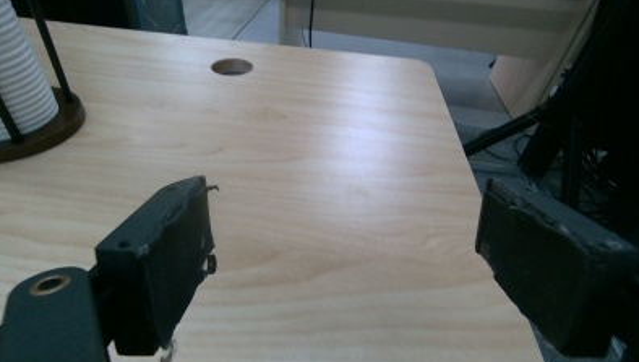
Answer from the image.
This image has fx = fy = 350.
Pick the farther one: the surface at (8, 44) or the surface at (471, 54). Return JSON. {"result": "surface at (471, 54)"}
If I'm looking through this camera, how far away is the cups near (5, 72) (inches)? Return JSON. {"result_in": 9.7}
For my depth test, please say which of the surface at (516, 130) and the surface at (493, 247) is the farther object. Return JSON. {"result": "surface at (516, 130)"}
How far would I have to move to get from the surface at (417, 17) to the cups near (5, 72) in a straight line (inches)? Return JSON. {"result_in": 58.3}
In this picture, how far from the camera is the surface at (534, 283) (inches)? Return JSON. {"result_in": 3.0}
